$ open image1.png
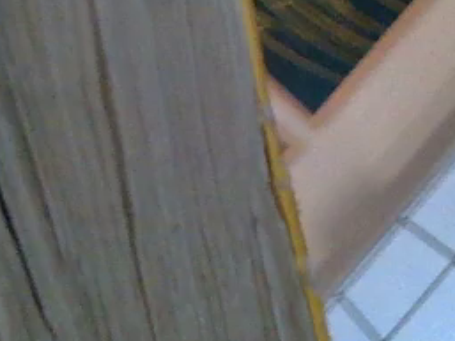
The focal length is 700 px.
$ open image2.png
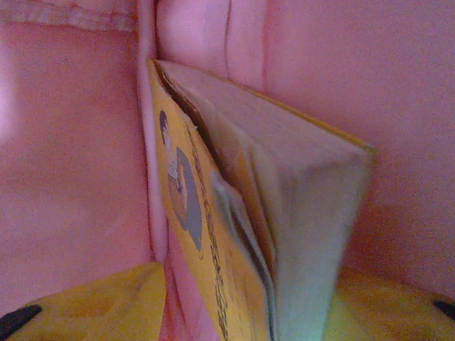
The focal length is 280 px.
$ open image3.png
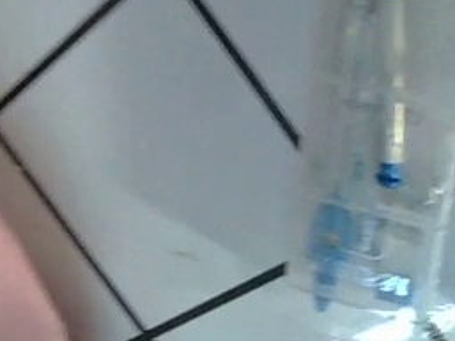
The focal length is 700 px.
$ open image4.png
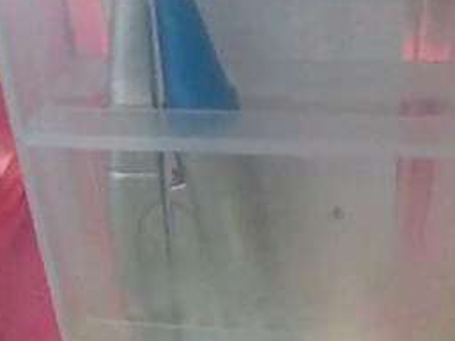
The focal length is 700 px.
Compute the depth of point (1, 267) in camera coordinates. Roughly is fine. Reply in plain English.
Roughly 39 centimetres from the viewpoint.

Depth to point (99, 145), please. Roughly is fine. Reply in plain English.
I'd say 6 centimetres.

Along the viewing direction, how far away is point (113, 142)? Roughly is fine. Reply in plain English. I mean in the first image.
About 7 centimetres from the camera.

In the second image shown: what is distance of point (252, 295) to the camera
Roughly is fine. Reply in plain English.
Point (252, 295) sits about 7 centimetres away.

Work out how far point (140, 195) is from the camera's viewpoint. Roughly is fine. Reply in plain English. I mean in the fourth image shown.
6 centimetres.

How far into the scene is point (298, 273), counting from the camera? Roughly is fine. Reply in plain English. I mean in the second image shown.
Roughly 7 centimetres from the viewpoint.

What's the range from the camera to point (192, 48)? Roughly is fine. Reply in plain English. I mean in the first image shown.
The depth is 7 centimetres.

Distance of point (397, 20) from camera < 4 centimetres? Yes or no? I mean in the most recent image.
No

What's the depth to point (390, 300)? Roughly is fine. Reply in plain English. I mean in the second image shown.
Depth: 7 centimetres.

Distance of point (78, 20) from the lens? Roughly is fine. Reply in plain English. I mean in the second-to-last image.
Depth: 22 centimetres.

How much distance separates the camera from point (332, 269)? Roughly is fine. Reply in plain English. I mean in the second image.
Roughly 7 centimetres.

